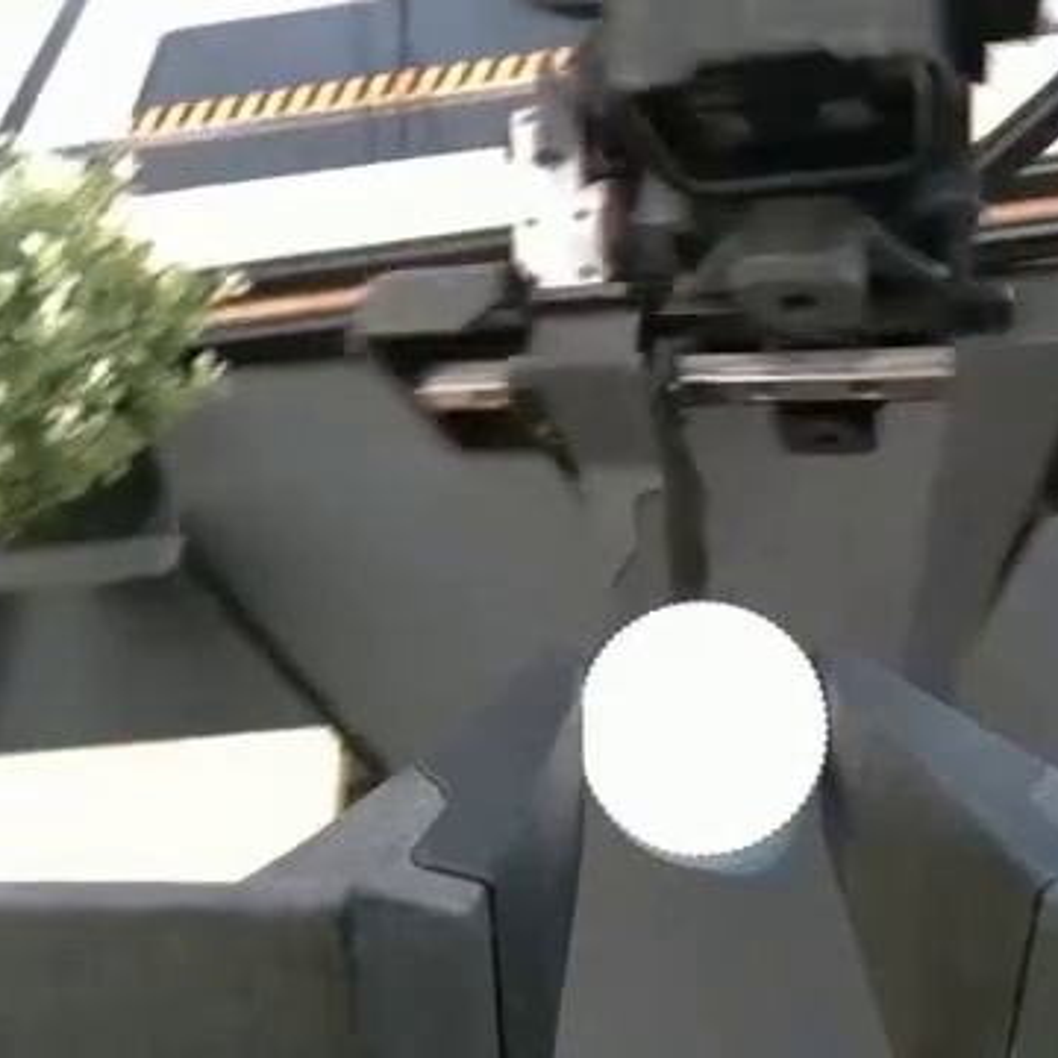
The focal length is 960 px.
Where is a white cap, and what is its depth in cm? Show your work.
Position in the image: (706, 733)
Edges: (641, 849), (758, 615)
Span in pixels = sqrt((758 - 641)**2 + (849 - 615)**2) = 262 px
Physical span ~ 2.6 cm
Distance = focal length * physical span / span in pixels = 960 * 2.6 / 262 = 9.5 cm
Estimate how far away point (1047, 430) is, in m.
0.158
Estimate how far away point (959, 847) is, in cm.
6.9
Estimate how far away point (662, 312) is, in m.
0.194
